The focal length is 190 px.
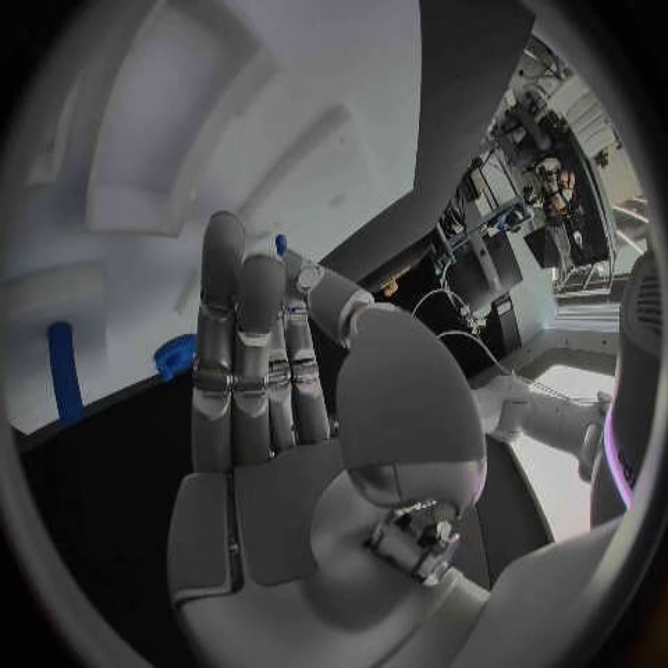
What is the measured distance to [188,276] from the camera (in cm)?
11.2

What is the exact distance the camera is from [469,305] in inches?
41.05

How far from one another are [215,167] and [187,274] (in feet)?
0.244

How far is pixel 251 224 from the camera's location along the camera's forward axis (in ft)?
0.351

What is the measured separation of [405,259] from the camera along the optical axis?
1273 mm

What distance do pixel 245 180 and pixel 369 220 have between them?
0.177m

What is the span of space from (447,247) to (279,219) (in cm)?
112.4

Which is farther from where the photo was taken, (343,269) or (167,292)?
(343,269)

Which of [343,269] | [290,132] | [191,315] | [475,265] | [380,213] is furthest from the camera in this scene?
[475,265]

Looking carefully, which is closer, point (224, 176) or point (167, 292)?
point (224, 176)

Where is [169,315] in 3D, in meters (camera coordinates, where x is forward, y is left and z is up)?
(0.131, 0.142, 0.013)

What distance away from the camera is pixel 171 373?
0.195 metres

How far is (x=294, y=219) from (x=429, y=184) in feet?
0.674

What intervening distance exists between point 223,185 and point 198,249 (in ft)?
0.144

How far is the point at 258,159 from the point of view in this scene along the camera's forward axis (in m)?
0.072

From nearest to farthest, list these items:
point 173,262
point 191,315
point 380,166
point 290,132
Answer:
point 290,132, point 173,262, point 380,166, point 191,315

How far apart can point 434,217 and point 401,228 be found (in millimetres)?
142

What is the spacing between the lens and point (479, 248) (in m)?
0.862

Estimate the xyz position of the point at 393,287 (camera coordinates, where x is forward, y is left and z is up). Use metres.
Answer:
(2.020, -0.730, 0.418)

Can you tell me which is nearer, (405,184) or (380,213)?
(405,184)

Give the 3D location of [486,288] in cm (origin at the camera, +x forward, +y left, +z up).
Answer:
(91.7, -98.9, 22.5)

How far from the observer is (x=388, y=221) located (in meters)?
0.270

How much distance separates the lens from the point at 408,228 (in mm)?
363
